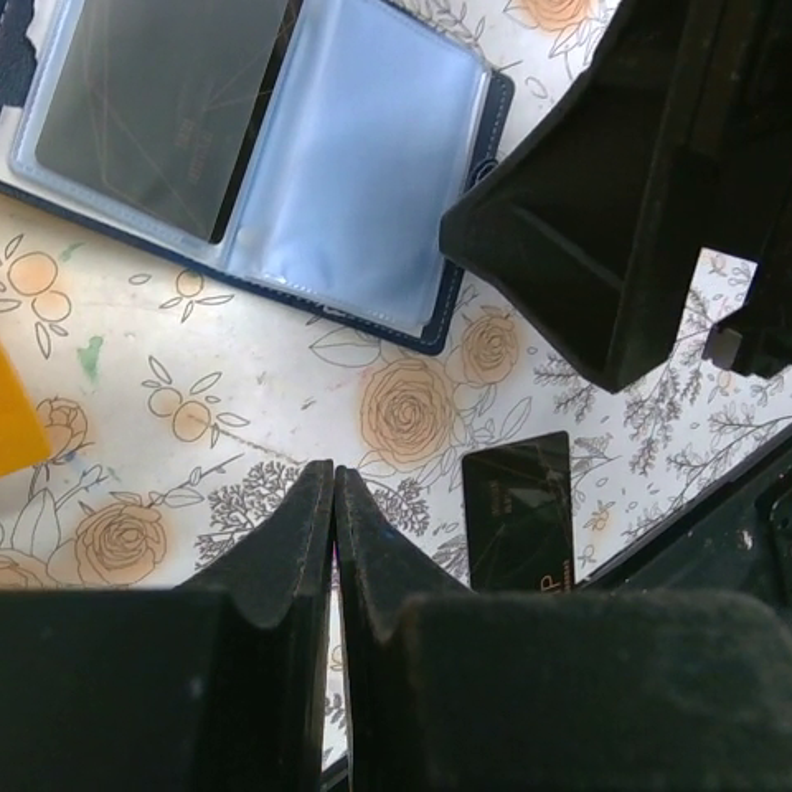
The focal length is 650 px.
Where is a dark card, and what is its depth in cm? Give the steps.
Pixel: (164, 89)
Opposite edges: (59, 54), (261, 122)
Apparent size = sqrt((261 - 59)^2 + (122 - 54)^2) = 213 px
Actual size: about 5.4 cm
Depth = focal length * actual size / apparent size = 650 * 5.4 / 213 = 16.5 cm
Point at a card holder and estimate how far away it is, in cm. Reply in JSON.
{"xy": [344, 174], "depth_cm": 19.9}
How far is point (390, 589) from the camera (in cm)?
7.7
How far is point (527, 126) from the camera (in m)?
0.24
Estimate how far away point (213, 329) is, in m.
0.20
